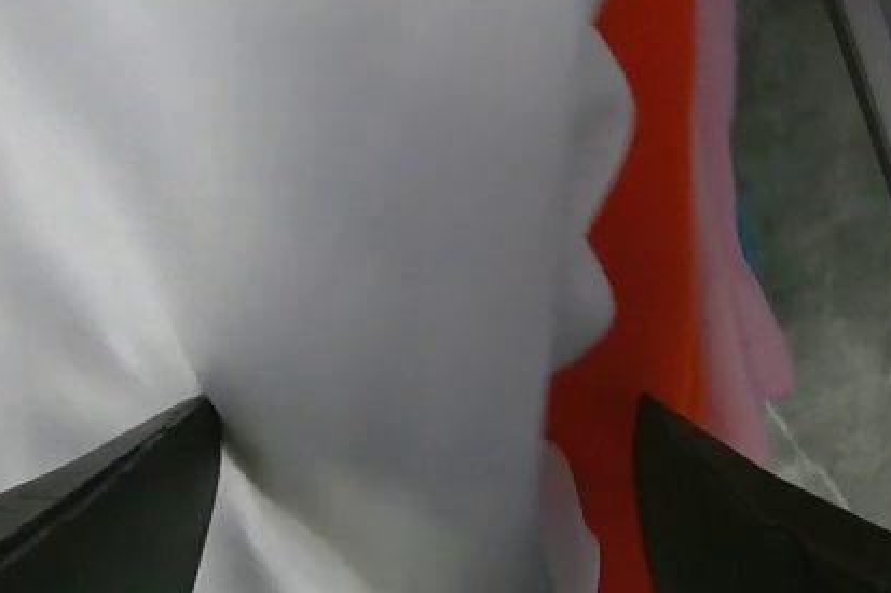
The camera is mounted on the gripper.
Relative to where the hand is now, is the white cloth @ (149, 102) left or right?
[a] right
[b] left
b
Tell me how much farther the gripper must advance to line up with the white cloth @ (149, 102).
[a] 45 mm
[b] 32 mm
b
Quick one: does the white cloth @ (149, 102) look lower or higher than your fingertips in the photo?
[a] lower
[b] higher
b
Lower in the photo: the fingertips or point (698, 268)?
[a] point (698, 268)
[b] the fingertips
b
